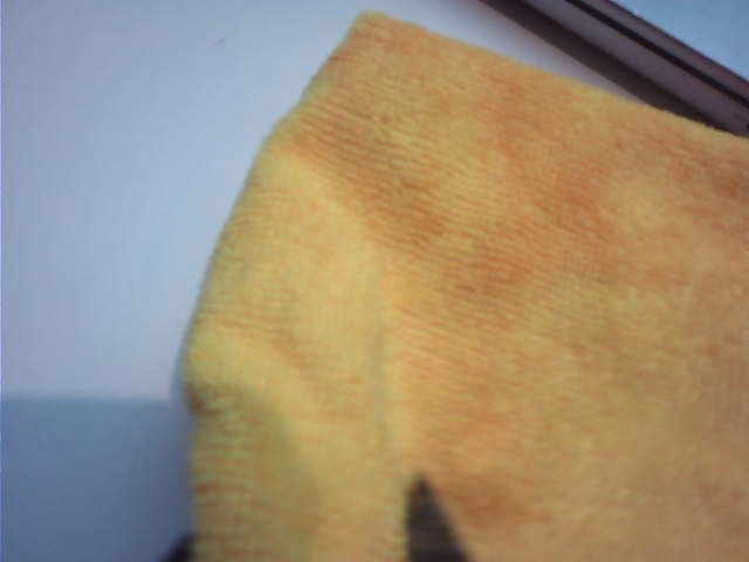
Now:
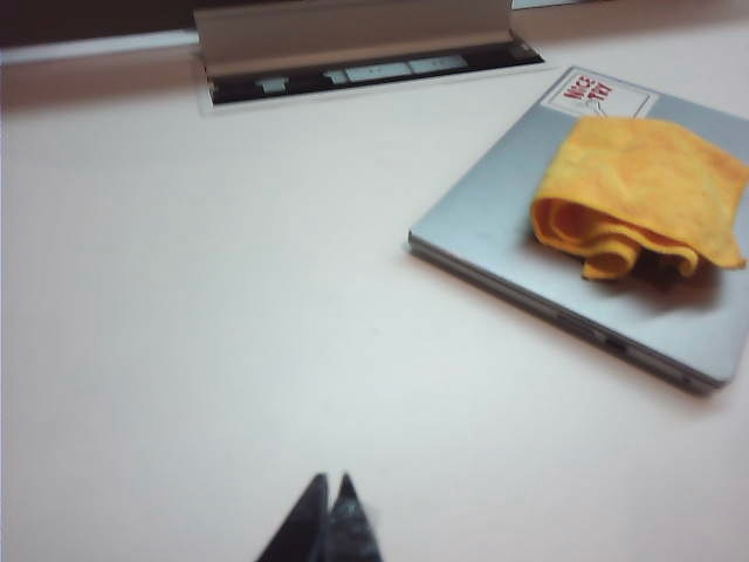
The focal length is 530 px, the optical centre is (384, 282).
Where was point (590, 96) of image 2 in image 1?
out of view
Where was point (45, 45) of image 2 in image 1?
out of view
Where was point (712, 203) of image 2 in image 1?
out of view
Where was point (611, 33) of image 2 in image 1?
out of view
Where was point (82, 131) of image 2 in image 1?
out of view
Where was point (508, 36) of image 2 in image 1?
out of view
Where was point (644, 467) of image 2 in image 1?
out of view
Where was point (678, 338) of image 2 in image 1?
out of view
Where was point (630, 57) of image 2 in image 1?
out of view
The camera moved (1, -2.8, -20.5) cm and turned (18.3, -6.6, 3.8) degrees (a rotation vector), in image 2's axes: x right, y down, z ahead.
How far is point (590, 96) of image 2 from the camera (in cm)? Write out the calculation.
In image 1: out of view, so can't triangulate
Depth by eye ≈ 52.8 cm
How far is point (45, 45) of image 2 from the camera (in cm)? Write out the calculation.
In image 1: out of view, so can't triangulate
Depth by eye ≈ 57.1 cm
